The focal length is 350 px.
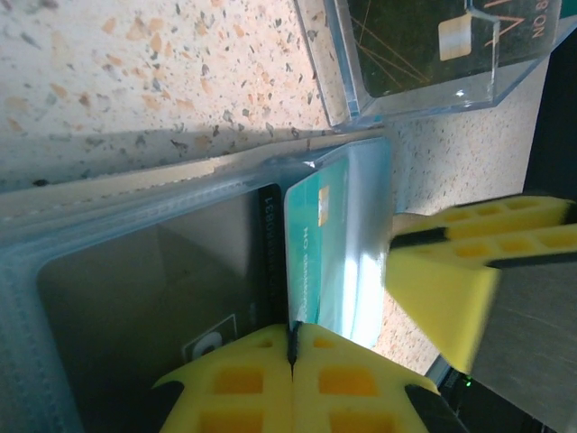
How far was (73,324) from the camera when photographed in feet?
0.210

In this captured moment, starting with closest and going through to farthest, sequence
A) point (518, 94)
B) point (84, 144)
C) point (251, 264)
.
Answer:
point (84, 144) < point (251, 264) < point (518, 94)

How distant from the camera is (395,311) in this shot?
8.00 inches

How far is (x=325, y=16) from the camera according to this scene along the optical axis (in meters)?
0.106

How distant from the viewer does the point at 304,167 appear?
103 mm

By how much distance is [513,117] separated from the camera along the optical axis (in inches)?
13.64

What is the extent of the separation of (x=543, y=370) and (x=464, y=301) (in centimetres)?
2.8

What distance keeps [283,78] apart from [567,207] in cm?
10.9

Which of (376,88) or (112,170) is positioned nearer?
(112,170)

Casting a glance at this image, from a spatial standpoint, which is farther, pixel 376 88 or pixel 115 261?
pixel 376 88

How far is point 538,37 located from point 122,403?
0.141 meters

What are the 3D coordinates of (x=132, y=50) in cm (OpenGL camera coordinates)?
(-3.0, 3.2, -6.7)

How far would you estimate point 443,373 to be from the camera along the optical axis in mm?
327

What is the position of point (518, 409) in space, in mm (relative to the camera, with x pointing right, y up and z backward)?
(207, -174, -312)

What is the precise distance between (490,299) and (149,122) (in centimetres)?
9.9

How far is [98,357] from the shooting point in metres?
0.068

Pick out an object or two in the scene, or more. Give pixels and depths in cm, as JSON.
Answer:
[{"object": "dark card", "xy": [424, 37], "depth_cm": 10.1}, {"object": "teal credit card", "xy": [329, 253], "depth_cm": 11.3}]

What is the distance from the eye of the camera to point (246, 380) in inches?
2.64
